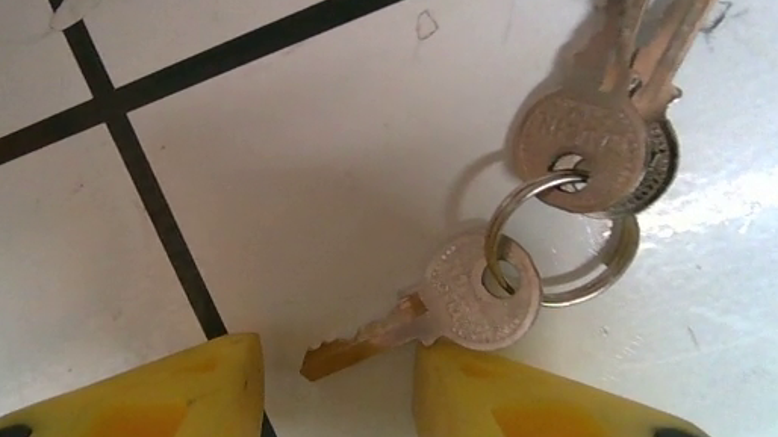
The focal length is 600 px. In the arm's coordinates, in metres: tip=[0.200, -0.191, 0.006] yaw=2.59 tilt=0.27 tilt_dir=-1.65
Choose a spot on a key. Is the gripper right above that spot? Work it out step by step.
Key: at (451, 306)
Where the gripper would land: (339, 365)
Offset right in the picture ≈ 0.017 m
Offset up in the picture ≈ 0.012 m
Picture right, in the arm's axes = (cos(yaw), sin(yaw)) = (cos(2.59), sin(2.59)) = (-0.852, 0.524)
Picture up, in the arm's axes = (-sin(yaw), cos(yaw)) = (-0.524, -0.852)
Move = offset right × picture right + offset up × picture up = 0.017 × (-0.852, 0.524) + 0.012 × (-0.524, -0.852) = (-0.021, -0.001) m
New position = tip + move = (0.200, -0.191) + (-0.021, -0.001) = (0.179, -0.192) m
Length of the move = √((-0.021)² + (-0.001)²) = 0.021 m
Lined up (within 0.02 m)? 0.021 ≥ 0.02, so no
